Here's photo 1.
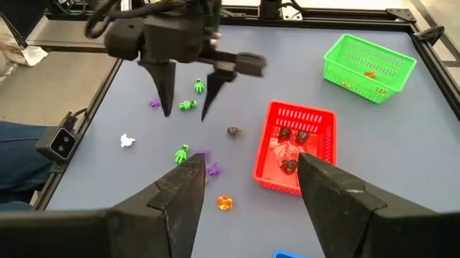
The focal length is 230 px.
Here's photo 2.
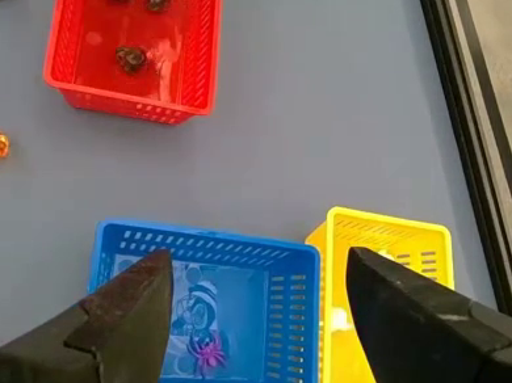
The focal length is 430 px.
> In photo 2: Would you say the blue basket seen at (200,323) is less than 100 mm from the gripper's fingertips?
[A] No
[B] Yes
[A]
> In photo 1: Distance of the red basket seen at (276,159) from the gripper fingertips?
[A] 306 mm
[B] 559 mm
[A]
